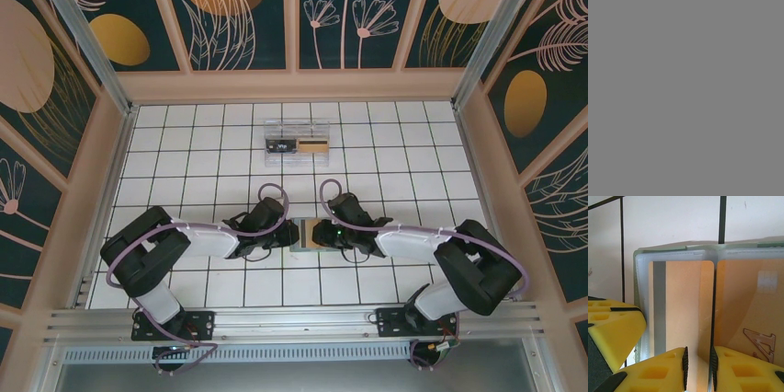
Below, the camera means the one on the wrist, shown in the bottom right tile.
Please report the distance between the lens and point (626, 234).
0.149 m
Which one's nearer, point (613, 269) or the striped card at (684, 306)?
the striped card at (684, 306)
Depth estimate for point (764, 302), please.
0.076 m
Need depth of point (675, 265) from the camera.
0.104 m
